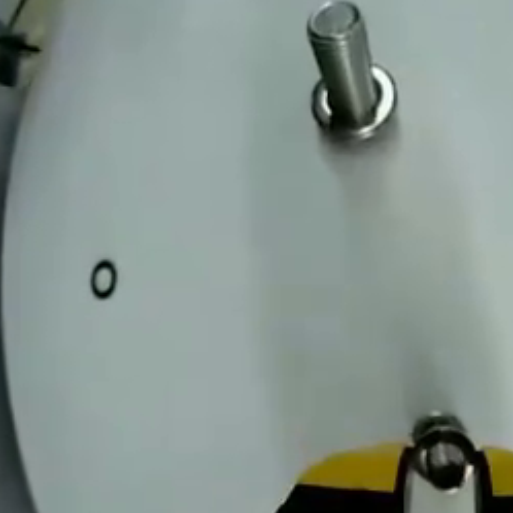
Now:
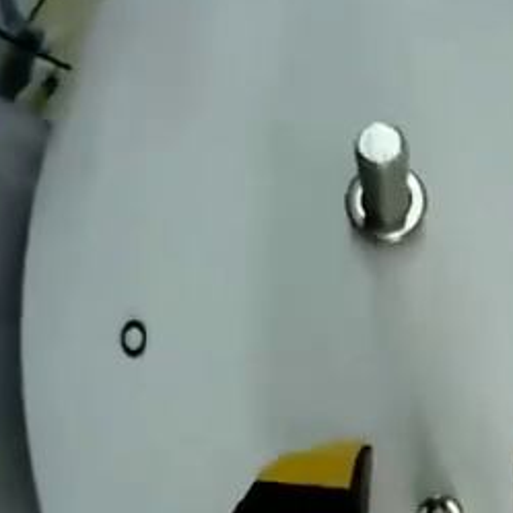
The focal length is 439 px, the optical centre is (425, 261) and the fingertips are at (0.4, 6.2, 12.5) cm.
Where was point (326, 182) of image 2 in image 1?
[295, 94]
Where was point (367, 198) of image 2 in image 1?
[332, 93]
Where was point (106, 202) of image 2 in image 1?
[79, 154]
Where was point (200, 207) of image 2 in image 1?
[170, 139]
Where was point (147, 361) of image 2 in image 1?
[118, 303]
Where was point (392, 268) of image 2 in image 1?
[364, 166]
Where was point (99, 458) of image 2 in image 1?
[78, 418]
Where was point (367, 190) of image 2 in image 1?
[330, 83]
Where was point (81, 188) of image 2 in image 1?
[56, 146]
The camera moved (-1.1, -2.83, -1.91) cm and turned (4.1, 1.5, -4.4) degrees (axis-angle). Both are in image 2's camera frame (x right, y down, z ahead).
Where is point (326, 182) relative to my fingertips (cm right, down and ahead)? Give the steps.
In image 1: (295, 94)
Lens distortion: too large to triangulate
Depth by eye: about 21.3 cm
Right of the camera = (x - centre x) * depth / focal length = (326 - 425) * 21.3 / 439 = -4.8 cm
Down from the camera = (y - centre y) * depth / focal length = (182 - 261) * 21.3 / 439 = -3.8 cm
Offset = (right, down, depth) - fingertips = (-4.8, -3.8, 21.3) - (0.4, 6.2, 12.5) = (-5.2, -10.0, 8.8) cm
Is that point where the fingertips would close? no
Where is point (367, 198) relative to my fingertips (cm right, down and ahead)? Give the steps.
In image 1: (332, 93)
Lens distortion: too large to triangulate
Depth by eye: about 17.5 cm
Right of the camera = (x - centre x) * depth / focal length = (367 - 425) * 17.5 / 439 = -2.3 cm
Down from the camera = (y - centre y) * depth / focal length = (198 - 261) * 17.5 / 439 = -2.5 cm
Offset = (right, down, depth) - fingertips = (-2.3, -2.5, 17.5) - (0.4, 6.2, 12.5) = (-2.7, -8.7, 5.0) cm
Is that point where the fingertips would close? no
